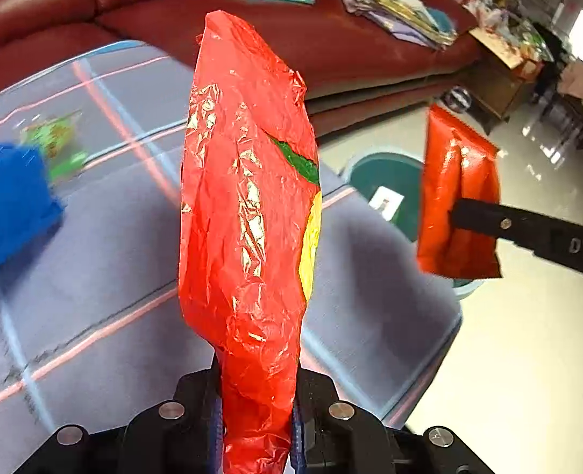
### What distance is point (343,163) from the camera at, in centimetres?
110.1 centimetres

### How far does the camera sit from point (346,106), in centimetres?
91.8 centimetres

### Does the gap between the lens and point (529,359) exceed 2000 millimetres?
nope

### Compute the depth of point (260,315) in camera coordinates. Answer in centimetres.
8.2 centimetres

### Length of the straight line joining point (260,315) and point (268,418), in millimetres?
30 millimetres

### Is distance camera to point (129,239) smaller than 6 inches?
nope

